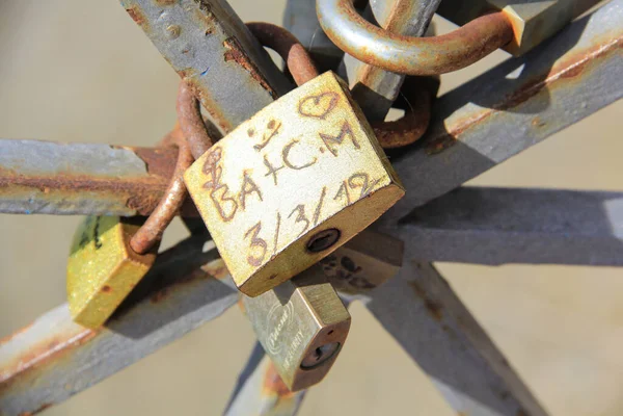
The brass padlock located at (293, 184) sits 22.8 centimeters from the camera.
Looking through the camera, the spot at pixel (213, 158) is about 23.9 centimeters away.
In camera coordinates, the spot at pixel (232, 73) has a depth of 24.0 centimeters.
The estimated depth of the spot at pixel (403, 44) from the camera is 22.3 centimeters.
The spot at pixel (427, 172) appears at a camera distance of 27.1 centimeters.
